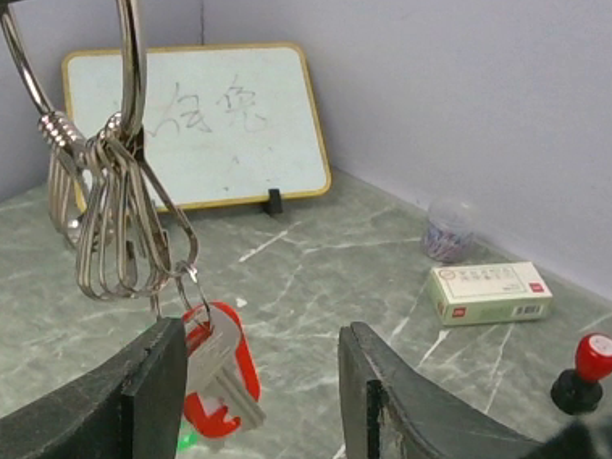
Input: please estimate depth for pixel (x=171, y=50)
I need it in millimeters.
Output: approx. 786 millimeters
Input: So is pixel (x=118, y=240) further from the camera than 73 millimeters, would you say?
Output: yes
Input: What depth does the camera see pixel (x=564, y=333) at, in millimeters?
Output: approx. 655 millimeters
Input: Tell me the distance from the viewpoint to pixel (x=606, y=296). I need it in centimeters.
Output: approx. 71.2 centimeters
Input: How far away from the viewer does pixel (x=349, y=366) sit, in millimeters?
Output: approx. 117 millimeters
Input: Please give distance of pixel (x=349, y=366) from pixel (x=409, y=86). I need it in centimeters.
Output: approx. 68.7 centimeters
